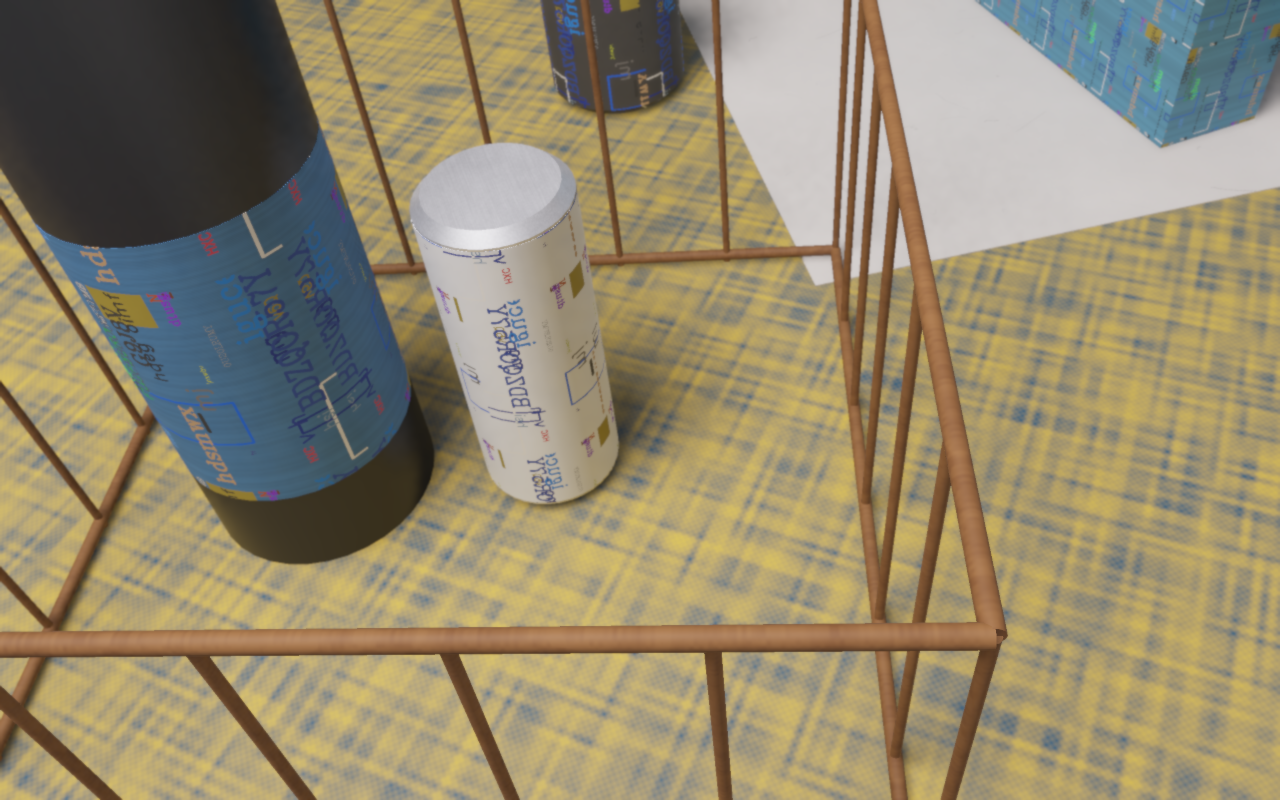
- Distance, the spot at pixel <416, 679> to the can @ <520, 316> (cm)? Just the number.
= 13.3
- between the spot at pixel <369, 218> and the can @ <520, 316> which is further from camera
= spot at pixel <369, 218>
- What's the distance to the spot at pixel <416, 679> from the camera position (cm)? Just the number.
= 38.1
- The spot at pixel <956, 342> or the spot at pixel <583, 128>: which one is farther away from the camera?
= spot at pixel <583, 128>
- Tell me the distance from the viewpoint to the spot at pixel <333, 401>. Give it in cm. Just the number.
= 37.0
